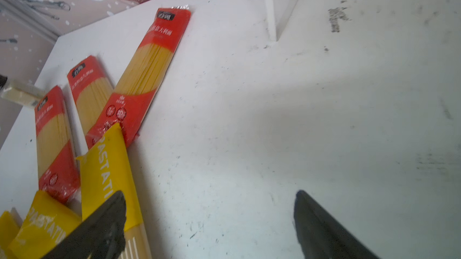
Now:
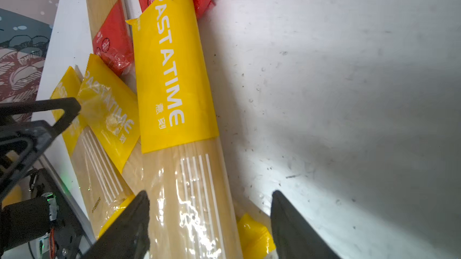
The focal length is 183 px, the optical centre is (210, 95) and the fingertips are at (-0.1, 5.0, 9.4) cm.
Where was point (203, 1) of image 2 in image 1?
[130, 136]
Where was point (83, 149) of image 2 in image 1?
out of view
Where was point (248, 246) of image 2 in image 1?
out of view
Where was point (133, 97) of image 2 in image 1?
[78, 218]
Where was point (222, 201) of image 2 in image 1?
out of view
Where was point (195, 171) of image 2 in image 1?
[126, 255]
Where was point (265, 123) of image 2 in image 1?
[174, 204]
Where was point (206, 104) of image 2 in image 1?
[133, 202]
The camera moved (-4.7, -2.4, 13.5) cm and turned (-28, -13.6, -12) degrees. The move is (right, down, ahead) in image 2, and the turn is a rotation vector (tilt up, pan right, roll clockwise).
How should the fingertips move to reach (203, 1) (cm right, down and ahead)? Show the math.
In image 1: (130, 136)
Lens distortion: small, but non-square pixels can throw off triangulation
Depth by eye ≈ 18.4 cm
Right of the camera ≈ -0.7 cm
Down from the camera ≈ -8.9 cm
From the fingertips = (right, down, depth) - fingertips = (-0.7, -8.9, 18.4) - (-0.1, 5.0, 9.4) = (-0.6, -13.9, 9.0) cm
If I closed now, would that point be between the fingertips? no
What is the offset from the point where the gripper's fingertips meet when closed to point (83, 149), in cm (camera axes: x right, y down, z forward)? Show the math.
In image 1: out of view, so can't triangulate
Depth by eye ≈ 27.4 cm
Right of the camera ≈ -19.2 cm
Down from the camera ≈ 7.6 cm
From the fingertips = (right, down, depth) - fingertips = (-19.2, 7.6, 27.4) - (-0.1, 5.0, 9.4) = (-19.1, 2.6, 18.0) cm
If I closed now, would that point be between the fingertips? no
